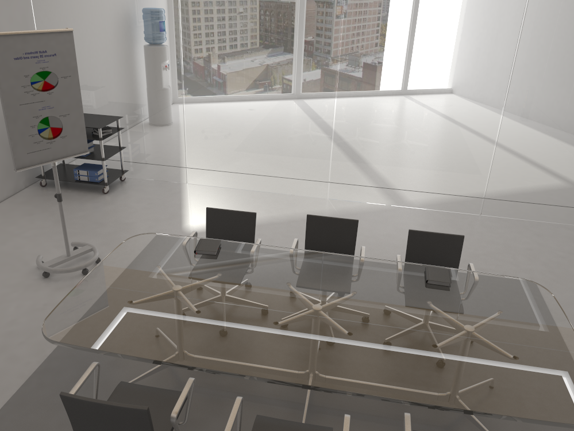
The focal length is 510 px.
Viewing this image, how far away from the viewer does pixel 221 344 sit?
2765mm

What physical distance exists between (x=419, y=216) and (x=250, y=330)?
148 inches

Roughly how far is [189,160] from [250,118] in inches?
40.0

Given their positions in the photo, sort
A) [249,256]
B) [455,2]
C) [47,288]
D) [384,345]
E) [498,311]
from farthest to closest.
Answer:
[455,2]
[47,288]
[249,256]
[498,311]
[384,345]

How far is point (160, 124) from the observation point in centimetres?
650

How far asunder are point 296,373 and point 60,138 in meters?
3.02

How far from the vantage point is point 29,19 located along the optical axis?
6151 millimetres

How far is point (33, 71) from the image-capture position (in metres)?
4.00

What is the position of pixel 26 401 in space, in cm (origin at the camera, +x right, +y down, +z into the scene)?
(-168, 120, 328)

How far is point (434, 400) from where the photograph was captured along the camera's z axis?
8.07 feet

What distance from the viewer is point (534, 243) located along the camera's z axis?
18.4 feet

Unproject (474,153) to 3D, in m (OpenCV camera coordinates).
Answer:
(2.19, -0.72, 5.95)

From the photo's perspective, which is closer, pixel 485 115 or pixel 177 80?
pixel 485 115

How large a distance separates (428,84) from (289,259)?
3.17 metres

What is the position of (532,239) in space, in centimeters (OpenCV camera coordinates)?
(276, 26, 571)

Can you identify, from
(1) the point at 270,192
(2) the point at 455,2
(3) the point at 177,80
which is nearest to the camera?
(2) the point at 455,2

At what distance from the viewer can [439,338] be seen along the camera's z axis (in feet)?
9.48

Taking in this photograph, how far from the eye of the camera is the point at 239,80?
6083 mm

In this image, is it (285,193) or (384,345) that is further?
(285,193)

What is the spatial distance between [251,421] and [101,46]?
194 inches

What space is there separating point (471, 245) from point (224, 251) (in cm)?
303

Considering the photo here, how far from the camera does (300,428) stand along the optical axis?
264 cm

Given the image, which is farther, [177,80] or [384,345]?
[177,80]
